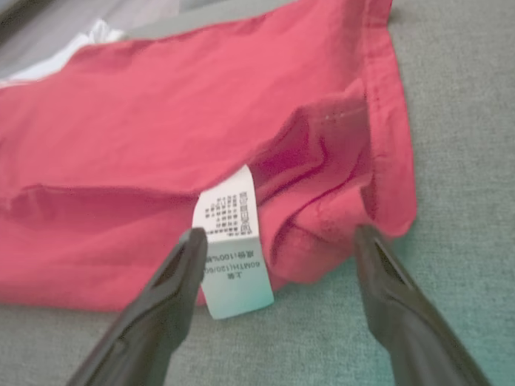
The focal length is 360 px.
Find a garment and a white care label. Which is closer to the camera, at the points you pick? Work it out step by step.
Garment: pixel (265, 91), depth ≈ 20.7 cm
White care label: pixel (235, 283), depth ≈ 13.6 cm
Depths: 13.6 < 20.7
Closer: white care label
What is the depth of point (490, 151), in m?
0.153
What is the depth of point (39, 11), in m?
2.444
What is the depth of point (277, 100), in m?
0.199
